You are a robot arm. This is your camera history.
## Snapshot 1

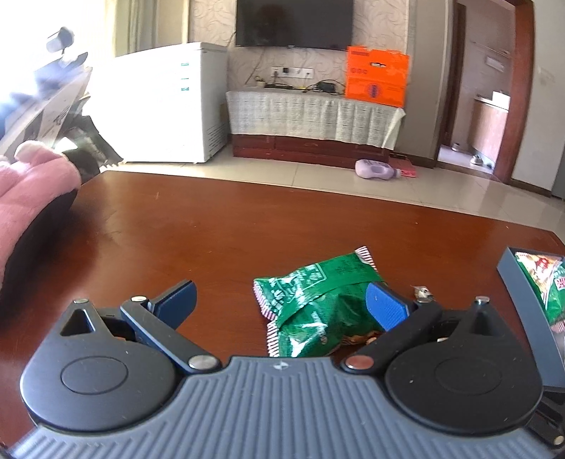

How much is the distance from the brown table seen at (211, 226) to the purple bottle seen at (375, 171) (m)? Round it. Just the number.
1.5
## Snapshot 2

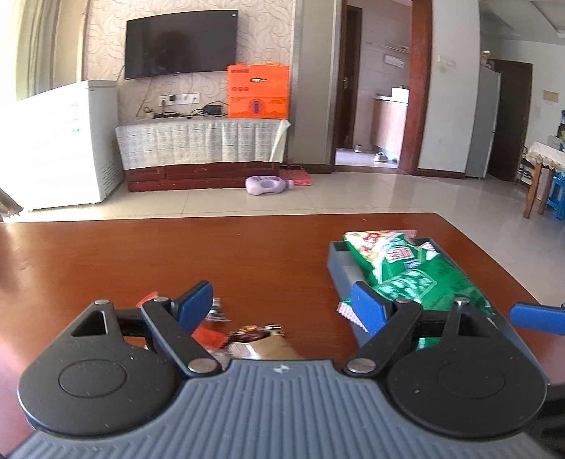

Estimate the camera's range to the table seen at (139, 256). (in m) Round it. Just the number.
0.4
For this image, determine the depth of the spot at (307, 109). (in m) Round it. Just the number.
2.1
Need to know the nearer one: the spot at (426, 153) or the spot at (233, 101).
spot at (233, 101)
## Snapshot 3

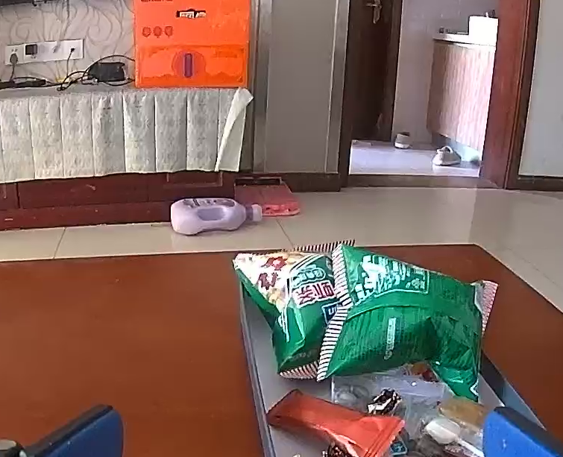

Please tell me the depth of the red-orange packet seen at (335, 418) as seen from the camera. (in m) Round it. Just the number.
0.3
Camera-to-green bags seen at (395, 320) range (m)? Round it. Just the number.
0.4
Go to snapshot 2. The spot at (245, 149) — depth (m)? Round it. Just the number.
1.8
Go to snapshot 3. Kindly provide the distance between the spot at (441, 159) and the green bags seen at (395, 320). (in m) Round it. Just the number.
3.1
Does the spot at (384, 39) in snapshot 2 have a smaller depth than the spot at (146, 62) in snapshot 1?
Nope
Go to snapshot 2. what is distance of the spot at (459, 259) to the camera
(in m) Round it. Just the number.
0.4
